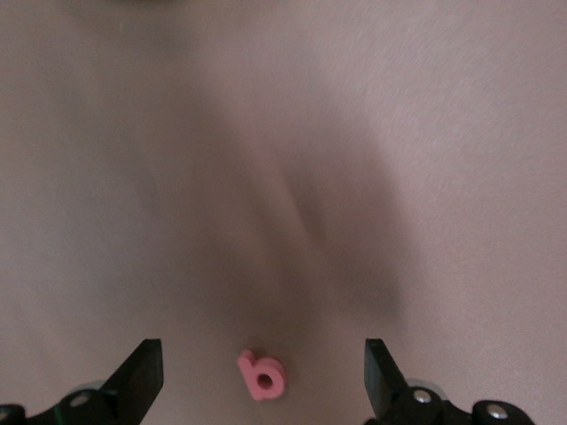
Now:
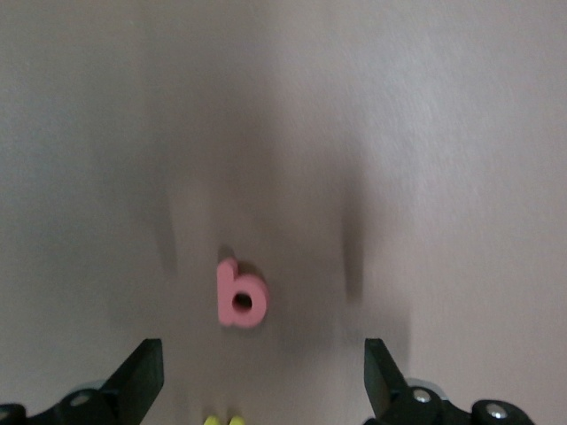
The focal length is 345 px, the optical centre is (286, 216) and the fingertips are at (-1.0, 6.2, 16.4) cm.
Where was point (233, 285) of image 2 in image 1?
[253, 370]
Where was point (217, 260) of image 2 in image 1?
[237, 354]
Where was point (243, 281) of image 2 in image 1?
[260, 366]
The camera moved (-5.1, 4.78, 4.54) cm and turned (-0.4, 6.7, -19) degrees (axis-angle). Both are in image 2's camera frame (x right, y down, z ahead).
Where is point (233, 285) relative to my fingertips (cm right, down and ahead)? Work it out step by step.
Same point in image 1: (253, 370)
Lens distortion: small
Corrected for the turn = (253, 370) rotated by (0.4, -6.7, 19) degrees = (163, 345)
Shift in x = 163 - 233 = -70 px
Pixels from centre = 163 - 286 = -123 px
Depth = (focal length * move right - pixels from centre * move ahead) / shift = (345 * (-5.1) - (-123) * 4.54) / (-70) = (-1759.5 - (-558.42)) / (-70) = -1201.08 / (-70) = 17.2 cm
Right of the camera = (x - centre x) * depth / focal length = (233 - 286) * 17.2 / 345 = -2.6 cm
Down from the camera = (y - centre y) * depth / focal length = (285 - 216) * 17.2 / 345 = 3.4 cm
Offset = (right, down, depth) - fingertips = (-2.6, 3.4, 17.2) - (-1.0, 6.2, 16.4) = (-1.6, -2.8, 0.8) cm
If I closed now, would that point be between the fingertips? no
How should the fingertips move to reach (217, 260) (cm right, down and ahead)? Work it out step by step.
Same point in image 1: (237, 354)
Lens distortion: small
Corrected for the turn = (237, 354) rotated by (0.4, -6.7, 19) degrees = (152, 325)
Shift in x = 152 - 217 = -65 px
Pixels from centre = 152 - 286 = -134 px
Depth = (focal length * move right - pixels from centre * move ahead) / shift = (345 * (-5.1) - (-134) * 4.54) / (-65) = (-1759.5 - (-608.36)) / (-65) = -1151.14 / (-65) = 17.7 cm
Right of the camera = (x - centre x) * depth / focal length = (217 - 286) * 17.7 / 345 = -3.5 cm
Down from the camera = (y - centre y) * depth / focal length = (260 - 216) * 17.7 / 345 = 2.3 cm
Offset = (right, down, depth) - fingertips = (-3.5, 2.3, 17.7) - (-1.0, 6.2, 16.4) = (-2.5, -3.9, 1.3) cm
If I closed now, would that point be between the fingertips? no
